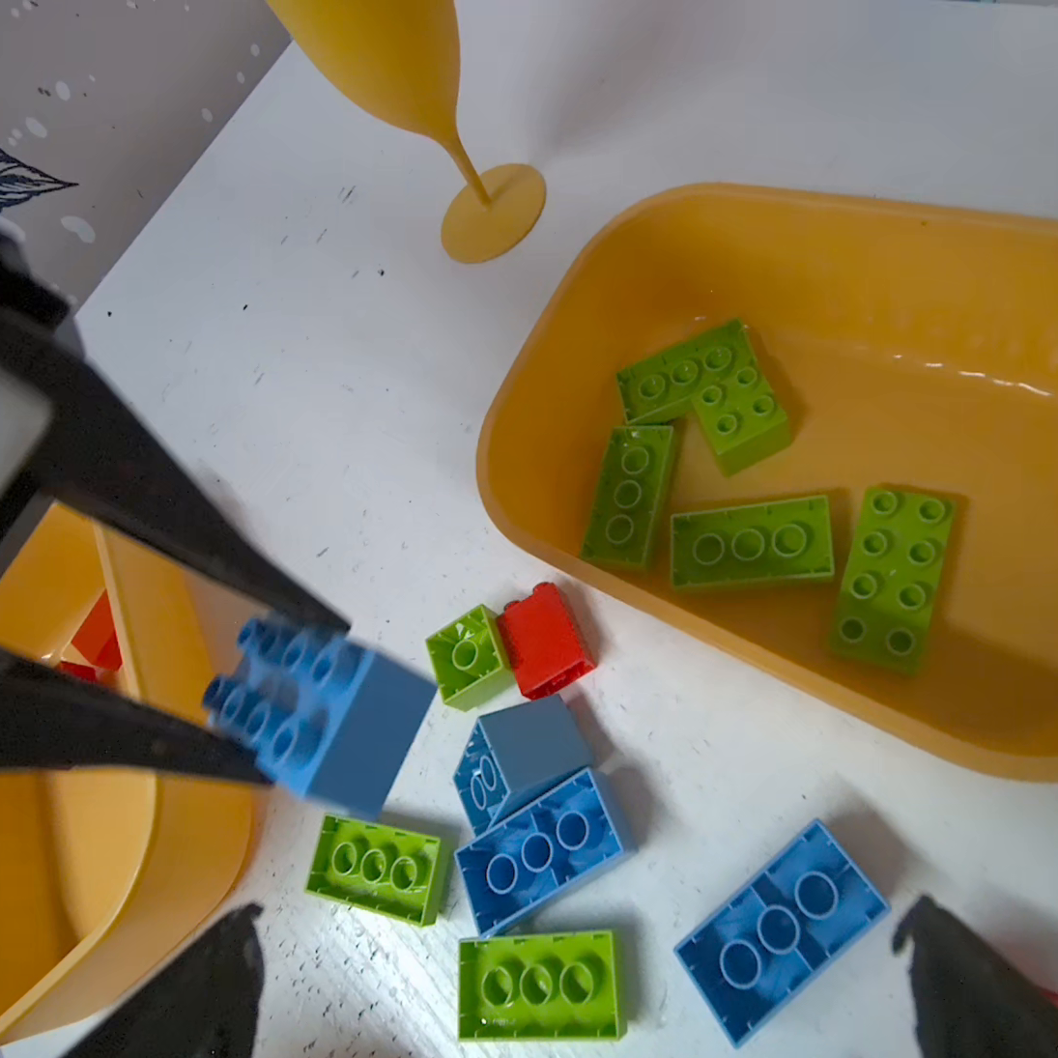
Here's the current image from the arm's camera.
In this photo, which way should my eyes move to go from the blue lego near column 813, row 903 to the green lego near column 542, row 984, left or right? Return JSON. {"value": "left"}
If the robot exchanged the positions of the blue brick near column 561, row 839 and the blue lego near column 813, row 903, would the blue lego near column 813, row 903 appear on the right or left of the blue brick near column 561, row 839? Return JSON. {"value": "left"}
